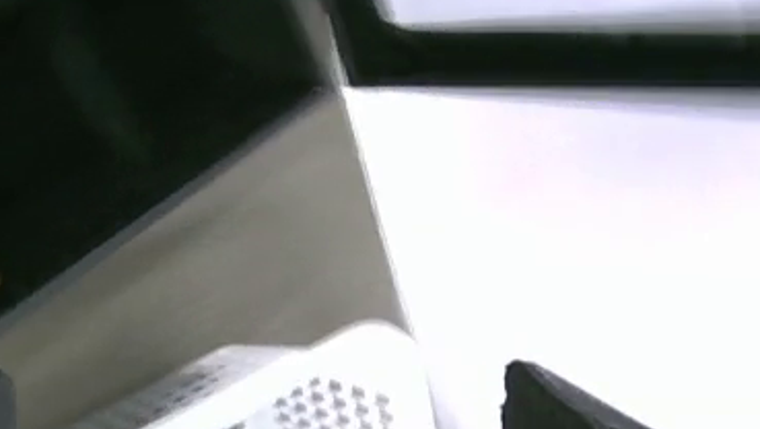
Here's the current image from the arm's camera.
Is the gripper going to be short of the basket at x=328, y=425 even after moving 3 inches in the direction it points? Answer: yes
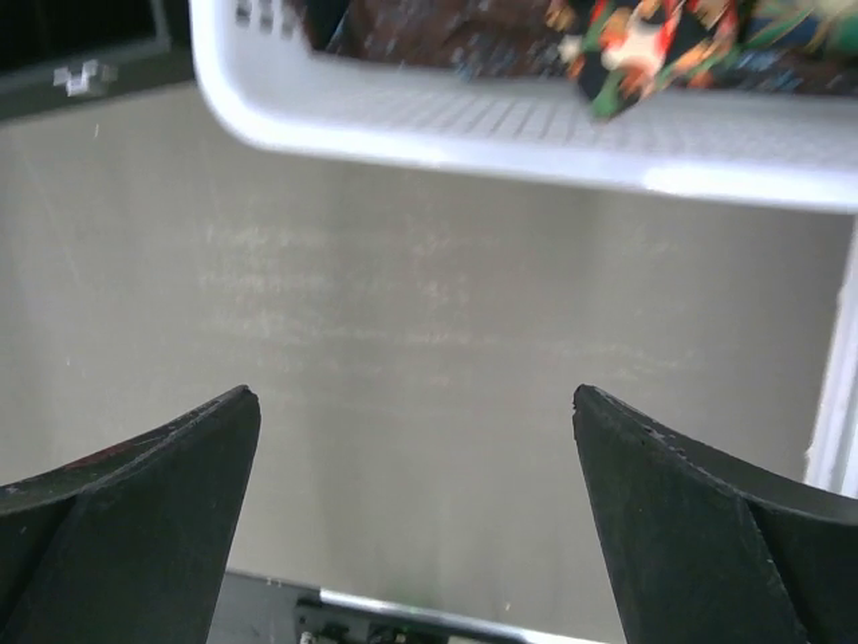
Is the gripper going to be short of the basket at x=725, y=146 even after moving 6 inches in the direction it points? Answer: no
